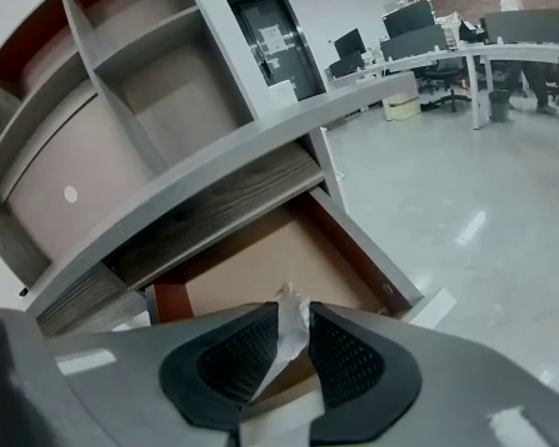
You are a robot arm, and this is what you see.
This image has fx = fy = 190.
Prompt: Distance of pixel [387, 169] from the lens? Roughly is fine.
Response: Approximately 131 cm

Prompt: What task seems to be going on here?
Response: The gripper seems to be handling something small and whitish at an open drawer.

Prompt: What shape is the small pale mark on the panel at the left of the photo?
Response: It is round.

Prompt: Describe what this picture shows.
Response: A wide-angle view from above a dark two-fingered gripper shows a wooden cabinet with an open drawer, with office desks, monitors and a shiny pale floor in the background.

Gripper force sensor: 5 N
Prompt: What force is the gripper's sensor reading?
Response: The gripper's force sensor reads 5 N.

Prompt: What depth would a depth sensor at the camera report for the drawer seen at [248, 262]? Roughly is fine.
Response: Approximately 21 cm

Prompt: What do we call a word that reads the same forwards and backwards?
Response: A palindrome

